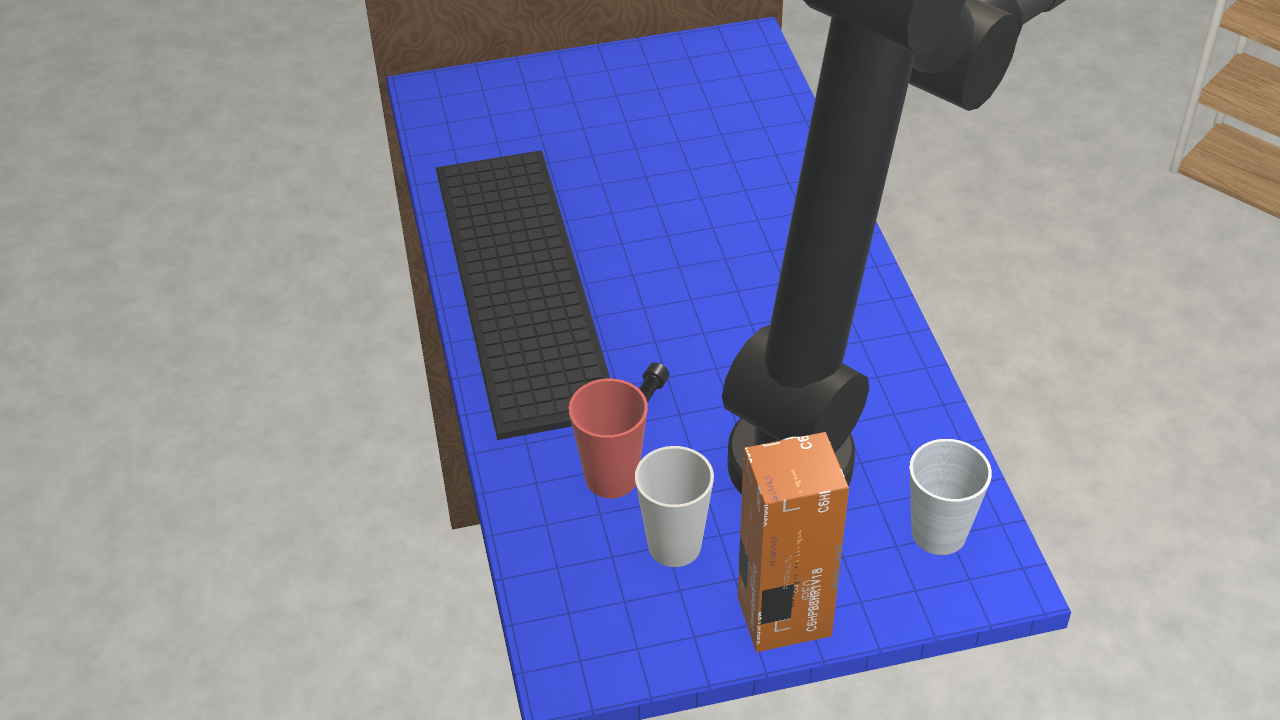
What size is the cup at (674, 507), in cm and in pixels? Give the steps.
Actual span ~ 11.7 cm
Edges: (674, 446), (674, 566)
Apparent span = 566 - 446 = 120 px
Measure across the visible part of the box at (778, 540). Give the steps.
Actual span ~ 9.2 cm
Edges: (740, 539), (842, 544)
Apparent span = sqrt((842 - 740)**2 + (544 - 539)**2) = 102 px
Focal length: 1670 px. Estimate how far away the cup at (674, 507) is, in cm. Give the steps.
Distance = focal length * actual span / apparent span = 1670 * 11.7 / 120 = 162.8 cm
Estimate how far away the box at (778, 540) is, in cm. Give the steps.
Distance = focal length * actual span / apparent span = 1670 * 9.2 / 102 = 150.6 cm
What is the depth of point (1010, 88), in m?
3.63
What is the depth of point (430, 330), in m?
2.48
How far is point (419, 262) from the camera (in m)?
2.38
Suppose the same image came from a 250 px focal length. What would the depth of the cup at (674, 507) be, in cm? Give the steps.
Distance = focal length * actual span / apparent span = 250 * 11.7 / 120 = 24.4 cm
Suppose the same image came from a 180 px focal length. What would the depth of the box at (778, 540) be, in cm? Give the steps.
Distance = focal length * actual span / apparent span = 180 * 9.2 / 102 = 16.2 cm
